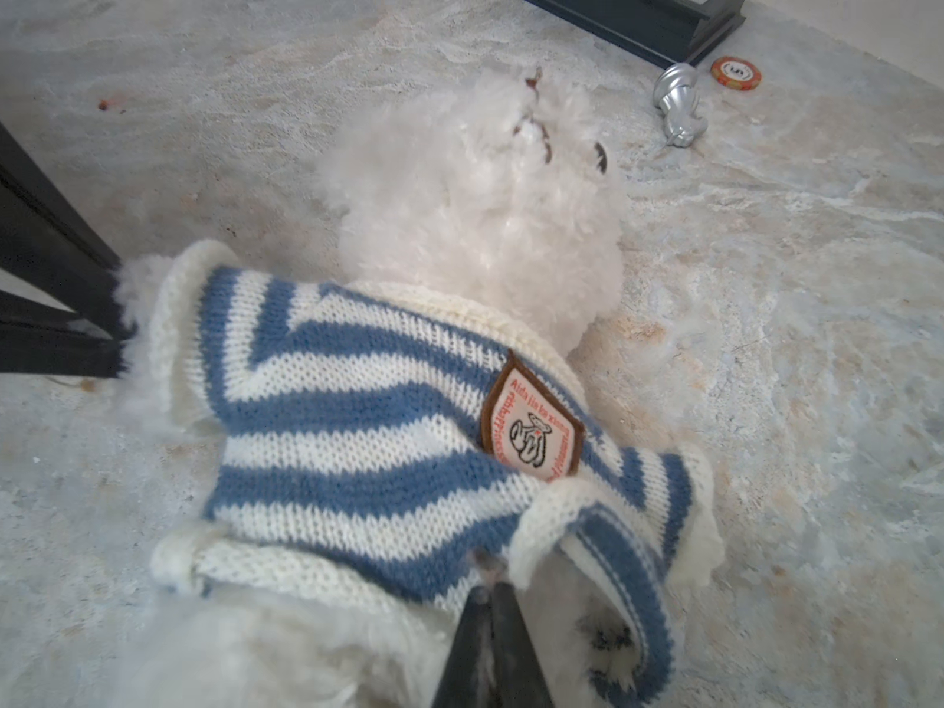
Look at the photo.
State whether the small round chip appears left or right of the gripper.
right
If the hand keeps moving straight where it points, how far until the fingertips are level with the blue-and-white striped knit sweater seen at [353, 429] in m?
0.021 metres
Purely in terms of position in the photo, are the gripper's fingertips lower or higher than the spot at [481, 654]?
higher
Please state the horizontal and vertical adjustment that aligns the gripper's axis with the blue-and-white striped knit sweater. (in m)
0.030 metres left and 0.033 metres up
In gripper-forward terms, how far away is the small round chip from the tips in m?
0.336 metres
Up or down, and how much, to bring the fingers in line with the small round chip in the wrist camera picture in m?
0.151 metres up
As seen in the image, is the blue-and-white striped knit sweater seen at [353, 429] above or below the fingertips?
above
